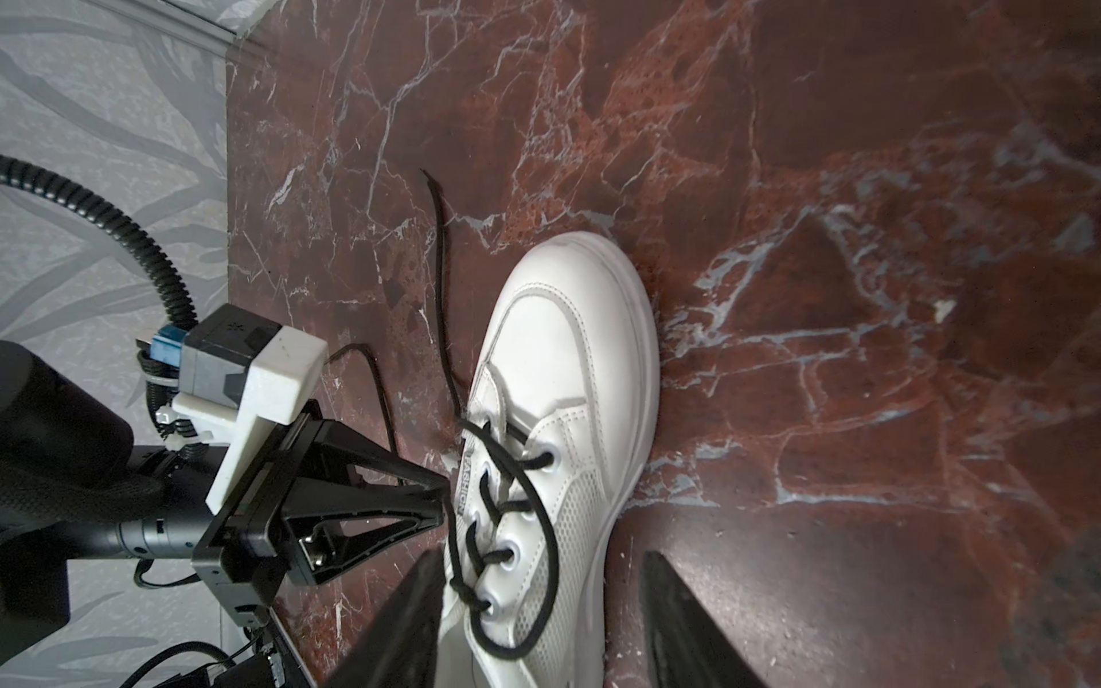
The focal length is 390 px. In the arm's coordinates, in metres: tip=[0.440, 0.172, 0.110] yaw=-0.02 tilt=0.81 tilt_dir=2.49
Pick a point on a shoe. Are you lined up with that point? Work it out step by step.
Shoe: at (559, 421)
Where the gripper would land if lowered vertically: (677, 463)
Error right in the image ≈ -0.024 m
Error up in the image ≈ 0.023 m
Image right, in the arm's axes = (cos(yaw), sin(yaw)) = (cos(-0.02), sin(-0.02)) = (1.000, -0.020)
Image up, in the arm's axes = (-sin(yaw), cos(yaw)) = (0.020, 1.000)
Move = error right * image right + error up * image up = -0.024 * (1.000, -0.020) + 0.023 * (0.020, 1.000) = (-0.024, 0.023) m
New position = tip + move = (0.440, 0.172) + (-0.024, 0.023) = (0.416, 0.195) m
Length of the move = sqrt((-0.024)^2 + 0.023^2) = 0.033 m
Lined up (within 0.02 m)? 0.033 >= 0.02, so no
